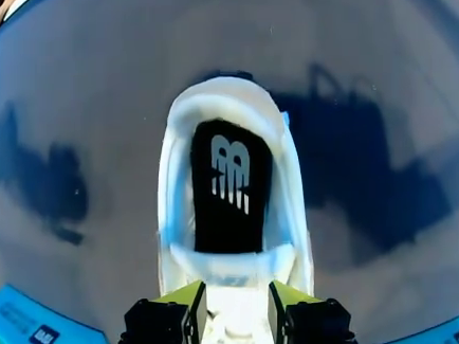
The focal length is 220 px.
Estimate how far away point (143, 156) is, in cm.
20.9
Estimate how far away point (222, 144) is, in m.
0.16
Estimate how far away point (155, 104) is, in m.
0.20
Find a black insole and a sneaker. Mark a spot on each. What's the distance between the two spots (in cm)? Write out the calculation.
Black insole: at (232, 160), depth ≈ 16.1 cm
Sneaker: at (232, 213), depth ≈ 16.7 cm
Offset in the image plane ≈ 3.9 cm
Depth offset = 16.7 - 16.1 = 0.6 cm
Straight-line distance = √(offset in the image plane² + depth offset²) = √(3.9² + 0.6²) = 3.9 cm
